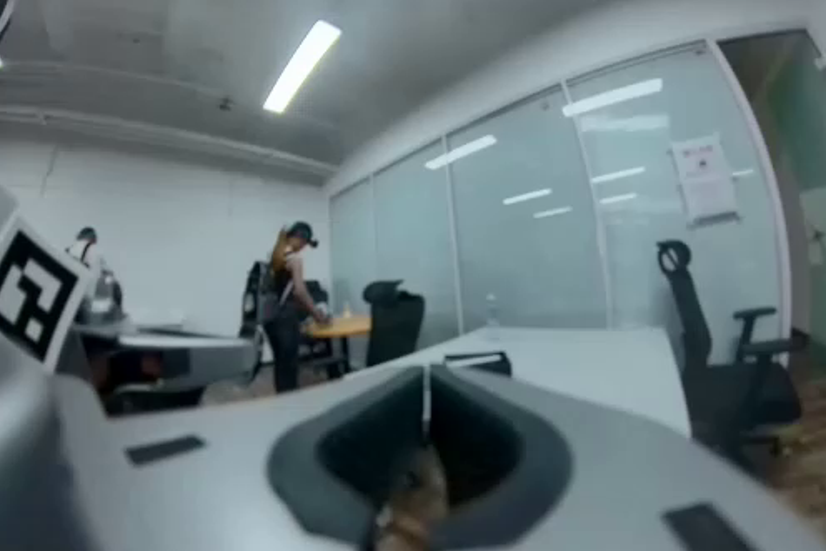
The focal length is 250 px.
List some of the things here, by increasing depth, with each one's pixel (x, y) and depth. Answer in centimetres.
- white desk: [635, 372], 56.8 cm
- black office chair: [397, 315], 141.2 cm
- wooden desk: [342, 330], 180.8 cm

